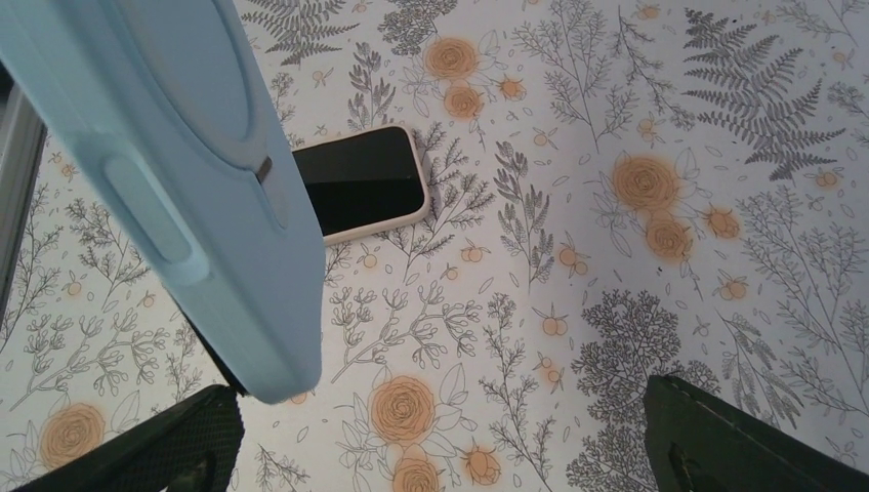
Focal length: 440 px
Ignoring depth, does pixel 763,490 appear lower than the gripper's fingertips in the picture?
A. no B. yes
B.

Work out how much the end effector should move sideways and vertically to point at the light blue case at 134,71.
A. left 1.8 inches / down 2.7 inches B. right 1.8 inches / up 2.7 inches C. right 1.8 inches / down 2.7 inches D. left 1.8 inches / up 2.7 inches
D.

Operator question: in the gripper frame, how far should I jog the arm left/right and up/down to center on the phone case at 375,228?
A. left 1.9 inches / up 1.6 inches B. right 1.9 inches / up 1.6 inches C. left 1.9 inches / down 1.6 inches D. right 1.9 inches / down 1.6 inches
C.

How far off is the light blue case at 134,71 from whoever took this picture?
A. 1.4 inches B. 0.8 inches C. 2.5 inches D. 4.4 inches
C.

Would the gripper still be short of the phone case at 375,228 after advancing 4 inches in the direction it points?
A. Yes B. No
A.

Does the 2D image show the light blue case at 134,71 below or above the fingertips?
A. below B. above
B.

